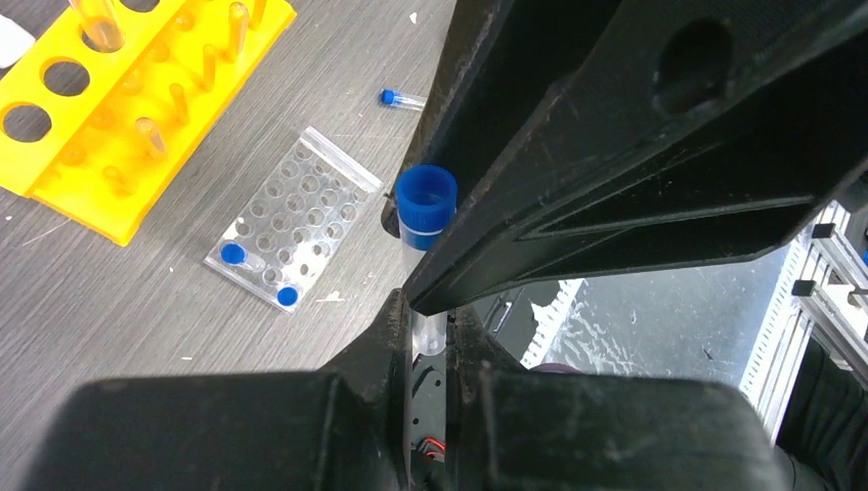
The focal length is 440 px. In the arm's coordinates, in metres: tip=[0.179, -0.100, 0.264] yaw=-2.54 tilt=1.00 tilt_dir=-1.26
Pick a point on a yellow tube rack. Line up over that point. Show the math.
Yellow tube rack: at (100, 166)
Going straight down, the gripper lands at: (311, 286)
Gap right in the picture ≈ -0.150 m
Gap up in the picture ≈ 0.086 m
Picture right, in the arm's axes = (cos(yaw), sin(yaw)) = (cos(-2.54), sin(-2.54)) = (-0.824, -0.566)
Picture up, in the arm's axes = (-sin(yaw), cos(yaw)) = (0.566, -0.824)
Move = gap right × picture right + gap up × picture up = -0.150 × (-0.824, -0.566) + 0.086 × (0.566, -0.824) = (0.172, 0.014) m
New position = tip + move = (0.179, -0.100) + (0.172, 0.014) = (0.351, -0.086) m
Distance to move = √(0.172² + 0.014²) = 0.173 m
Lined up to begin with (within 0.02 m)? 0.173 ≥ 0.02, so no
